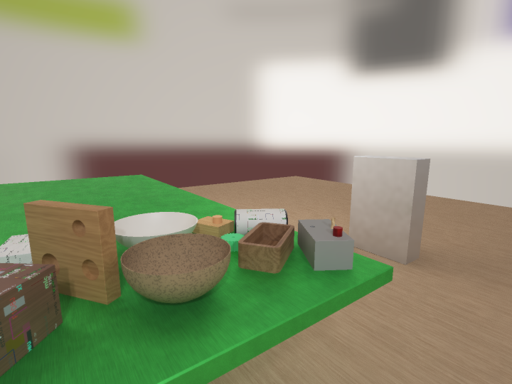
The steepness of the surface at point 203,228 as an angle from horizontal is 89 degrees.
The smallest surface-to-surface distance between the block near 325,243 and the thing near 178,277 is 0.149 metres.
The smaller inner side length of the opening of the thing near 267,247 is 0.061 metres.
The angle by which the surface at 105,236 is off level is 90 degrees.
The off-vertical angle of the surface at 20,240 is 90 degrees.
